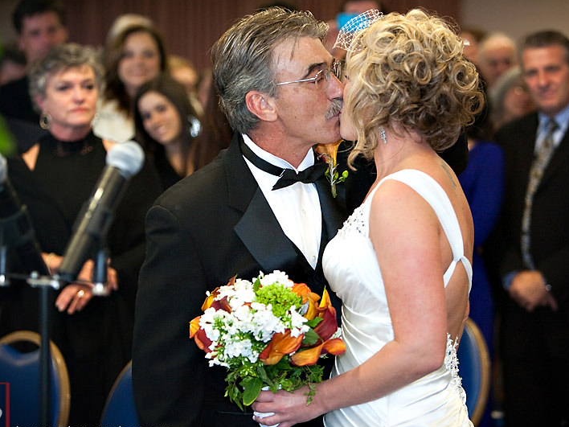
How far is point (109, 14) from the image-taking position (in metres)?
6.71

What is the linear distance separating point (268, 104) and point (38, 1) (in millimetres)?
3081

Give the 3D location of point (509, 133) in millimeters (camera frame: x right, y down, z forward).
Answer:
(1141, -408, 3807)

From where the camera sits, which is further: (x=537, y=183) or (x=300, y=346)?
(x=537, y=183)

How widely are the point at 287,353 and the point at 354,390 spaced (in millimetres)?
199

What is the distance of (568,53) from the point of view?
3.78 metres

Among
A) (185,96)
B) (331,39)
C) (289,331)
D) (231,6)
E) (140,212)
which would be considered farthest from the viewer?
(231,6)

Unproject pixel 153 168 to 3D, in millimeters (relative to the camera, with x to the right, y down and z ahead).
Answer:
(-591, -202, 3397)

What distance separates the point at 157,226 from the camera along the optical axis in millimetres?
1866

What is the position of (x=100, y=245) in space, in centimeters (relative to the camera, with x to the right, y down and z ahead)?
(-77, 14, 318)

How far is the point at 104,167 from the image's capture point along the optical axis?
3343mm

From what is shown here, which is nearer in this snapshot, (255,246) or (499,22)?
(255,246)

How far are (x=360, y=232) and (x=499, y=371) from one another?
349cm

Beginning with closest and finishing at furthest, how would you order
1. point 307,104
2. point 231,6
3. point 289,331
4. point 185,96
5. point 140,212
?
point 289,331 < point 307,104 < point 140,212 < point 185,96 < point 231,6

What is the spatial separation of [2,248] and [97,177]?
53 centimetres

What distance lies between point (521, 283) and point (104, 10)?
183 inches

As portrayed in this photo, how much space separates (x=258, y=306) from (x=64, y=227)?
6.33ft

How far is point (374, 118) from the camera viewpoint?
1.71m

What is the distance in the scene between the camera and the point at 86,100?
140 inches

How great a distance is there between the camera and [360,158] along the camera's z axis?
219cm

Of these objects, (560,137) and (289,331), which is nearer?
(289,331)

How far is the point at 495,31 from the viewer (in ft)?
25.1

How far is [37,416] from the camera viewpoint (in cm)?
259
